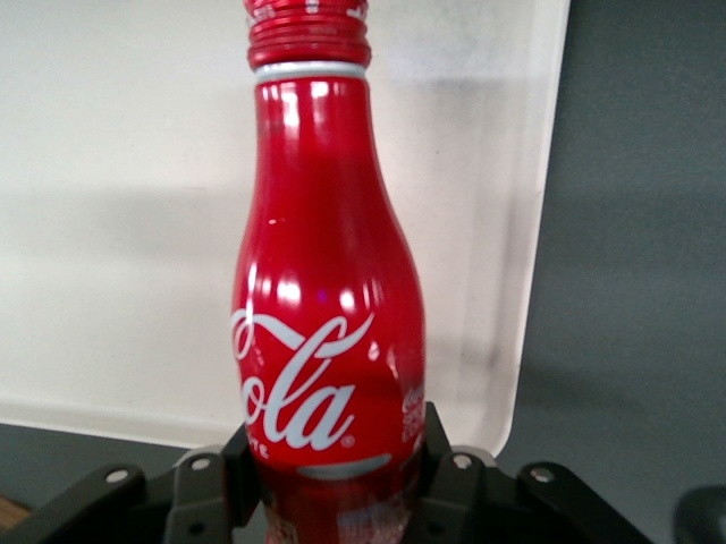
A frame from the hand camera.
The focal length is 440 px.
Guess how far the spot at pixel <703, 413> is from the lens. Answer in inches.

7.6in

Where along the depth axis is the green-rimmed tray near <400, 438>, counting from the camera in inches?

The camera can't see the green-rimmed tray from here.

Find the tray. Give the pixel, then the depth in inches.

<136, 227>, 8.1in

